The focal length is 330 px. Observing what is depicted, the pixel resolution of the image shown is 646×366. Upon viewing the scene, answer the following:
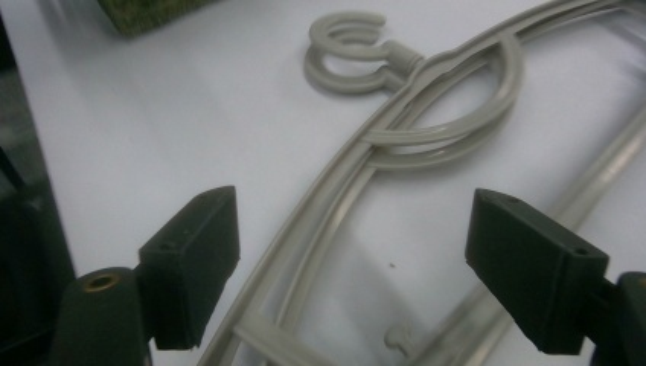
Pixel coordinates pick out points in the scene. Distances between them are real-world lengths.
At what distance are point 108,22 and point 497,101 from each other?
285 mm

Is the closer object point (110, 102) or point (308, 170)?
point (308, 170)

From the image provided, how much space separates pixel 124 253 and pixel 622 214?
246 millimetres

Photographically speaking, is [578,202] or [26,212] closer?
[578,202]

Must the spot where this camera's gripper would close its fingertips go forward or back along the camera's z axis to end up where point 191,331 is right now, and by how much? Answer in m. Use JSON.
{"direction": "back", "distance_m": 0.043}

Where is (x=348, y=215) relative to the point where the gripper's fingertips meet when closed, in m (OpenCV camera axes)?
(0.004, 0.010, 0.056)

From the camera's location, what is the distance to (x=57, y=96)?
221mm

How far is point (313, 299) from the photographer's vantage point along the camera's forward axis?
0.149 metres

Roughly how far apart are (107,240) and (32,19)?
0.727 feet

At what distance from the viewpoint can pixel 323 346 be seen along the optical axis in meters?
0.139

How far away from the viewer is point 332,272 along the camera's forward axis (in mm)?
155

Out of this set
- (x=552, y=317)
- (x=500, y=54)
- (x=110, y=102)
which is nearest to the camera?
(x=552, y=317)

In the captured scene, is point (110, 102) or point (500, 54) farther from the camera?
point (110, 102)

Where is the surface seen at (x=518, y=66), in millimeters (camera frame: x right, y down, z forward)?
(108, -64, 181)

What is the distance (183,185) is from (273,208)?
5.3cm

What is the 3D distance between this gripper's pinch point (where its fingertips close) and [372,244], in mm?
55

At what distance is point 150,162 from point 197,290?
14.4 cm

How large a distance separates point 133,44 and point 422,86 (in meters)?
0.210

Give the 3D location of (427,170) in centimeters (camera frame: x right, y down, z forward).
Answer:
(5.7, -0.7, 17.9)

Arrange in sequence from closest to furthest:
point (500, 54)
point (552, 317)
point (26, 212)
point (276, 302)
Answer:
point (552, 317), point (276, 302), point (500, 54), point (26, 212)

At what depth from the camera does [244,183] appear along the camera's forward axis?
181 mm

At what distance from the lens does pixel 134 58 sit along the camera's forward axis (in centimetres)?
23.6

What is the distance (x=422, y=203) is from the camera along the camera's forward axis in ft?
0.555

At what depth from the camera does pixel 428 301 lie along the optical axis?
14.6 centimetres

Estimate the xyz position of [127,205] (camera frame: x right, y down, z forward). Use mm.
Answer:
(-106, 12, 178)

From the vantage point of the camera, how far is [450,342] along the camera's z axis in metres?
0.131

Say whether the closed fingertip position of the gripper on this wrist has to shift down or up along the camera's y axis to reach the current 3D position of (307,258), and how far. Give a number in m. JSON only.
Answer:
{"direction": "down", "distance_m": 0.028}
